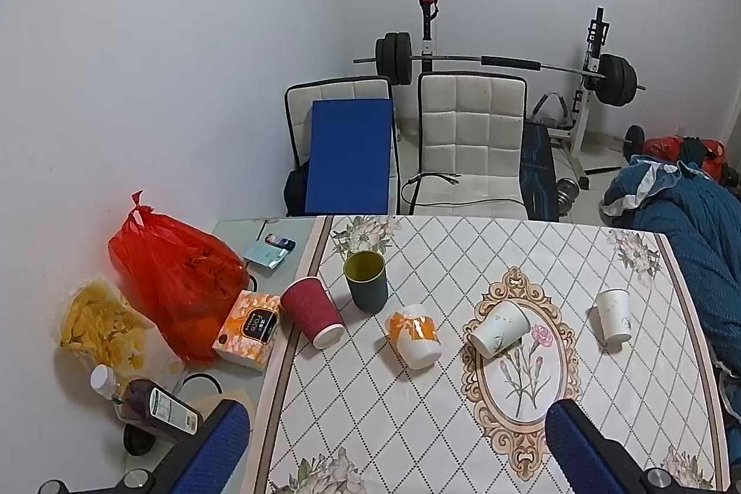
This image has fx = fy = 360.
The bottle — depth? Reply in plain English.

0.424 m, roughly.

Determine whether the red cup @ (312, 311) is wider than 0.036 m.

yep

How far is the red bag @ (176, 271) located from the tissue box @ (247, 328)? Reply in plain English.

About 0.169 m.

The dark green cup @ (366, 279): how wide? Reply in plain English.

That'd be about 0.066 m.

Tell me how long the red cup @ (312, 311) is, end to end. Reply in plain English.

Maybe 0.128 m.

Is the white cup @ (613, 319) nearer the camera than the snack bag @ (102, 328), or is it the reverse? Reply in plain English.

The snack bag is closest.

